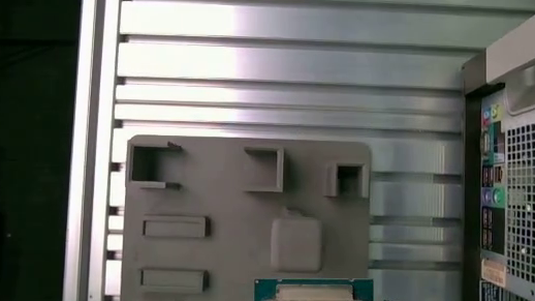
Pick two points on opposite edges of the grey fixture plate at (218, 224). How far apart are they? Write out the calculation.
Real size: about 21.9 cm
Edge pixels: (122, 247), (369, 257)
Size in the image = sqrt((369 - 122)^2 + (257 - 247)^2) = 247 px
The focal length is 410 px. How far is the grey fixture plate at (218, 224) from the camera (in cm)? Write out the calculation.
Distance from the camera = focal length * real size / size in the image = 410 * 21.9 / 247 = 36.4 cm
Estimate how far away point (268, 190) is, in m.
0.326
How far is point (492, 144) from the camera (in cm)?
33.9
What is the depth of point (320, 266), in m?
0.226
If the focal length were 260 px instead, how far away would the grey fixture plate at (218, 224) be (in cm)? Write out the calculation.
Distance from the camera = focal length * real size / size in the image = 260 * 21.9 / 247 = 23.1 cm
